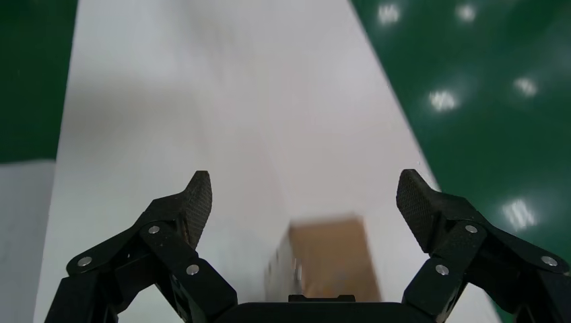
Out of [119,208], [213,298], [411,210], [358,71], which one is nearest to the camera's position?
[213,298]

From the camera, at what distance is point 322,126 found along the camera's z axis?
1.510ft

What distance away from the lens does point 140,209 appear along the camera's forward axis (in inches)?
15.35

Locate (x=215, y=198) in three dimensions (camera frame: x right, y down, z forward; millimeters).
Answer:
(-98, 47, 402)

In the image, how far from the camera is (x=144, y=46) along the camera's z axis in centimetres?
50.4

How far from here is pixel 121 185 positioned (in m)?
0.40

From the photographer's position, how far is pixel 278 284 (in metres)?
0.36

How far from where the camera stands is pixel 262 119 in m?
0.46

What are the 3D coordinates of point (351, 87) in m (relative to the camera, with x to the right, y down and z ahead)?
(0.109, -0.130, 0.496)

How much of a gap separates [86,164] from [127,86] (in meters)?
0.14

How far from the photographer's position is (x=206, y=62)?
1.630 ft

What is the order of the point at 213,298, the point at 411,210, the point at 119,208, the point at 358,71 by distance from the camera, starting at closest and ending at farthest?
the point at 213,298 < the point at 411,210 < the point at 119,208 < the point at 358,71

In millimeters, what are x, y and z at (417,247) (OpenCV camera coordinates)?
(175, 112, 393)

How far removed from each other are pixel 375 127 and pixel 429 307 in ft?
1.39

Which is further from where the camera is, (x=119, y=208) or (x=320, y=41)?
(x=320, y=41)

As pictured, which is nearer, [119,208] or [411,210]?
[411,210]

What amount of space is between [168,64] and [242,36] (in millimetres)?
140

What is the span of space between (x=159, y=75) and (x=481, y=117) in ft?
1.88

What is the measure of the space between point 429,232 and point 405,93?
461mm

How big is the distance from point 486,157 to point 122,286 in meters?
0.57

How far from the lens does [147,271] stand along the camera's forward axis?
0.10 metres

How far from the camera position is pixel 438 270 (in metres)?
0.08
